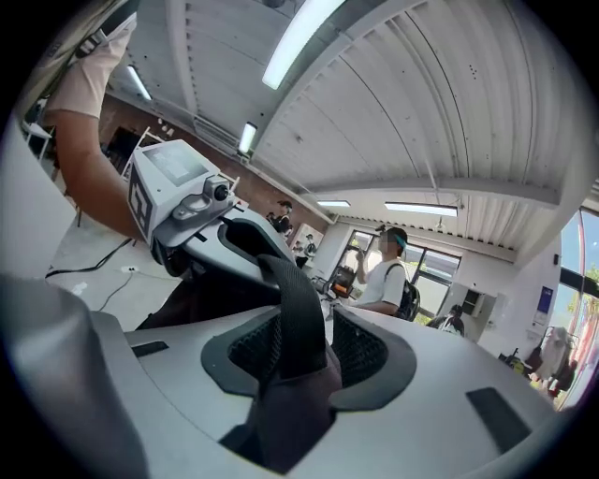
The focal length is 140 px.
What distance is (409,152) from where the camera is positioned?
1.402 m

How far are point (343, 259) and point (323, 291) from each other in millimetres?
1840

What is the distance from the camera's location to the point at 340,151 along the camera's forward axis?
82.57 inches

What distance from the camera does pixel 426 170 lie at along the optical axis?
1486 mm

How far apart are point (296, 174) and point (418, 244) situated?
12.486 feet

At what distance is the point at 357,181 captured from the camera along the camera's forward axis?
8.775ft

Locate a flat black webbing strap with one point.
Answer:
(295, 319)

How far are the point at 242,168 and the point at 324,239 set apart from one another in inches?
148.45

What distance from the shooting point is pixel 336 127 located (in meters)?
1.655

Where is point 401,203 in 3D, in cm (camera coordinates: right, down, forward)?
(151.7, -55.6, 200.6)

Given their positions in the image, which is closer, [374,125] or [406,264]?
[374,125]

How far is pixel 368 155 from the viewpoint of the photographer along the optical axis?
1.887 m

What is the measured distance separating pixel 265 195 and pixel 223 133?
214.4cm

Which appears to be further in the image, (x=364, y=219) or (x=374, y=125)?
(x=364, y=219)

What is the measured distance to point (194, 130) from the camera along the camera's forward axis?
2756 mm

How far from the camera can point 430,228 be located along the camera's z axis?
273.7 centimetres

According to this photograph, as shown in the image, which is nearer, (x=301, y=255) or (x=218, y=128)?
(x=218, y=128)

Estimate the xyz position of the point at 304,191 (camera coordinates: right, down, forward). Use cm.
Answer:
(-7.3, -150.9, 443.8)
